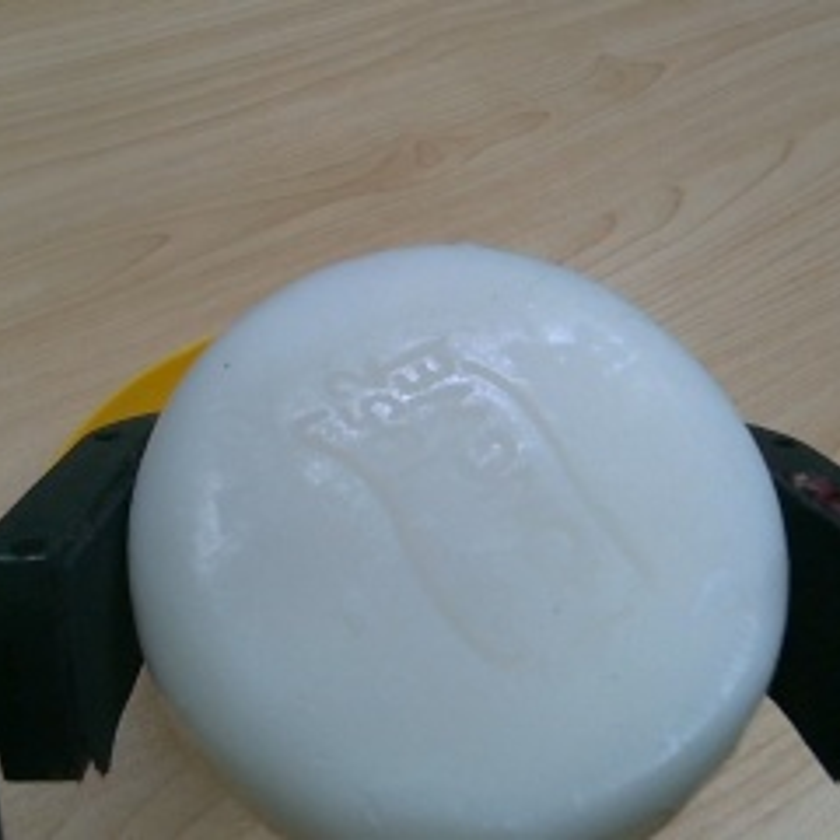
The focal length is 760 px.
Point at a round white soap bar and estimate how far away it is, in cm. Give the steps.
Position in the image: (456, 537)
Edges: (131, 542), (782, 542)
Apparent size = 782 - 131 = 651 px
Physical size ≈ 6.1 cm
Depth = focal length * physical size / apparent size = 760 * 6.1 / 651 = 7.1 cm
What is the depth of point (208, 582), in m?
0.068
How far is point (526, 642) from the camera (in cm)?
6.5
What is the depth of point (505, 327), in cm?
7.4
